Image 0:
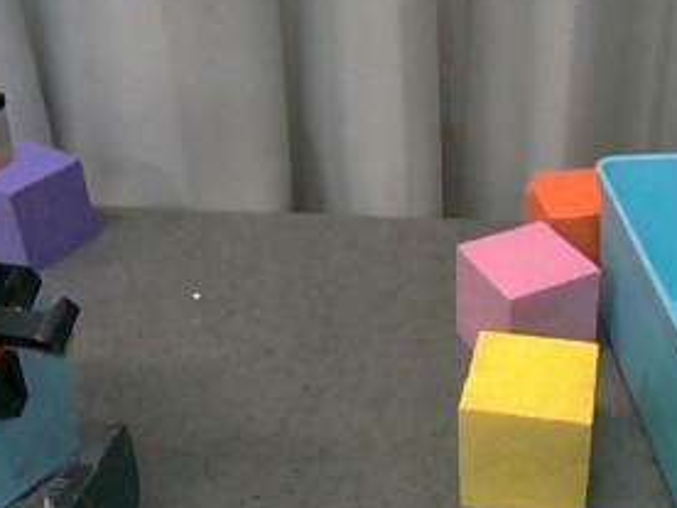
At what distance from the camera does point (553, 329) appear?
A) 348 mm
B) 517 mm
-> B) 517 mm
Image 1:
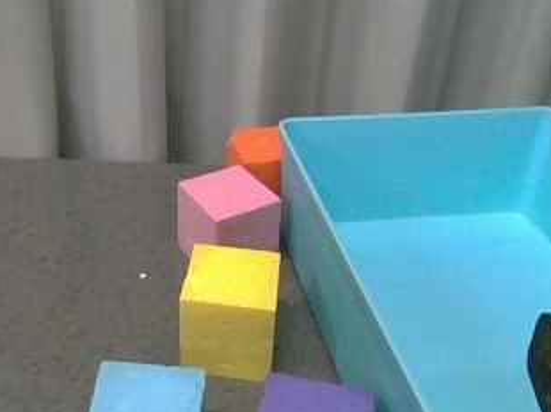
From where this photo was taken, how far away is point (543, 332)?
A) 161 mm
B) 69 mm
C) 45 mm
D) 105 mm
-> D) 105 mm
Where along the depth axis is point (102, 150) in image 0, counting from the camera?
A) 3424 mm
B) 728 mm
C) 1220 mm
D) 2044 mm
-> B) 728 mm
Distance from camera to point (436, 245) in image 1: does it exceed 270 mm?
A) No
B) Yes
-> B) Yes
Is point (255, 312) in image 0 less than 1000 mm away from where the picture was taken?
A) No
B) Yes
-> B) Yes
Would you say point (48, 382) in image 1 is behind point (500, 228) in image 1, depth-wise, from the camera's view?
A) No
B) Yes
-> A) No
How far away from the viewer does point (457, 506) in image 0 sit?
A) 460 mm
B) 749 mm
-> A) 460 mm
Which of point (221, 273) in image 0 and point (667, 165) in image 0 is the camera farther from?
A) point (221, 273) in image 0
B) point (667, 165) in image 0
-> A) point (221, 273) in image 0
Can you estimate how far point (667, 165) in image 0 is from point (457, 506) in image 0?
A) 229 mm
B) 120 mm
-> A) 229 mm
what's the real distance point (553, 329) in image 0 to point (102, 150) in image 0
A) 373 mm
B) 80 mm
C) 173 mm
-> A) 373 mm
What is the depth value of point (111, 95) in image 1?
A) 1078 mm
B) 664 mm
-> B) 664 mm
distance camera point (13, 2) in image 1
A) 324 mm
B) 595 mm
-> B) 595 mm
